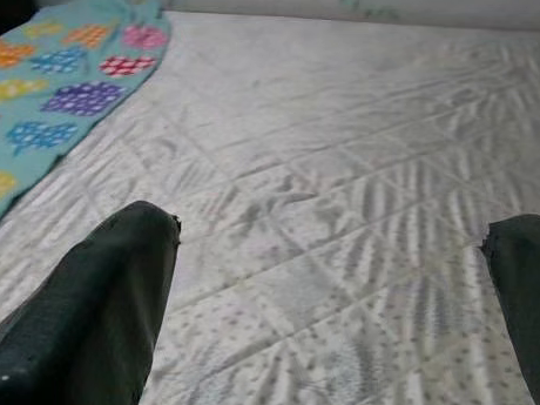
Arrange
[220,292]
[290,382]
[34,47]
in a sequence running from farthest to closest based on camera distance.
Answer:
1. [34,47]
2. [220,292]
3. [290,382]

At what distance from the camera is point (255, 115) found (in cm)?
90.7

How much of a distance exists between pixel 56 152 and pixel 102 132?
0.088 m

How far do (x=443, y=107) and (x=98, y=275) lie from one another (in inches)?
36.82

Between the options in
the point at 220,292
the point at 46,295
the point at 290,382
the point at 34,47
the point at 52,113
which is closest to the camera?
the point at 46,295

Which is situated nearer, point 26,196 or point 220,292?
point 220,292

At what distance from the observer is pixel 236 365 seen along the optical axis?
19.28 inches

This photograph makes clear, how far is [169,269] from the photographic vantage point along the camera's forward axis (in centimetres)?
9.9

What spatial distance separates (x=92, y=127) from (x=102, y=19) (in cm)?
55.8

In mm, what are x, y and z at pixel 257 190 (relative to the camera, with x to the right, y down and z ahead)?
(-18, -17, 724)

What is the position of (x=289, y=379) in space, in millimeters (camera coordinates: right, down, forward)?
(20, 177, 475)

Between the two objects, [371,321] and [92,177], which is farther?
[92,177]

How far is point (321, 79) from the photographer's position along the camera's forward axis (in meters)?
1.025

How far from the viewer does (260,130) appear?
86.3 cm

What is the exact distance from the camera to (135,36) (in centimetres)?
123.0

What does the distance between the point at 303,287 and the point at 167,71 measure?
2.303 ft

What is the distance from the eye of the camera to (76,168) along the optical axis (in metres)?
0.793

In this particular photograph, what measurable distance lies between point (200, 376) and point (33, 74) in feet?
2.854

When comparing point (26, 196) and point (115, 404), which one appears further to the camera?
point (26, 196)

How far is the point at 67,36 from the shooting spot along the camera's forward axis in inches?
48.57

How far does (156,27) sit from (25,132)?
0.535 meters

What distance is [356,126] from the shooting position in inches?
34.01

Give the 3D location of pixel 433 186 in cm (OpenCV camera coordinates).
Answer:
(24.9, -2.4, 71.8)
